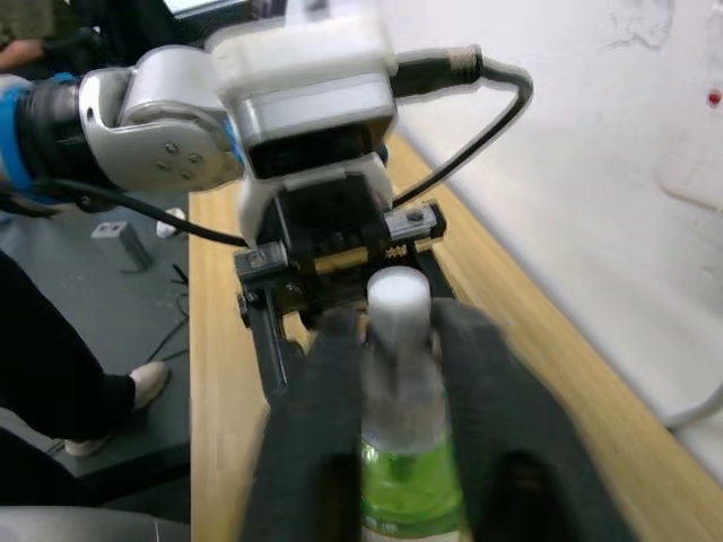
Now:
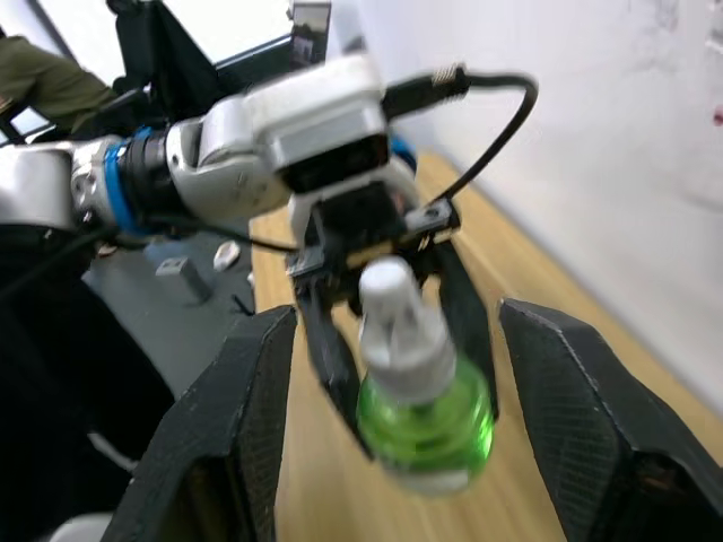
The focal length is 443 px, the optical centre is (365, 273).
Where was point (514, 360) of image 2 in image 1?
on the gripper
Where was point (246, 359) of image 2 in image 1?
on the gripper
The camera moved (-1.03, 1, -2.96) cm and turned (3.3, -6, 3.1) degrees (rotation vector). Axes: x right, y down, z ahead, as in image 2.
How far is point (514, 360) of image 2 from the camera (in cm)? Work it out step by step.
Match in image 1: it moves with the camera, so can't triangulate
Depth by eye ≈ 9.7 cm
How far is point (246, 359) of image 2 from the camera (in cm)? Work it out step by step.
Match in image 1: it moves with the camera, so can't triangulate
Depth by eye ≈ 7.3 cm
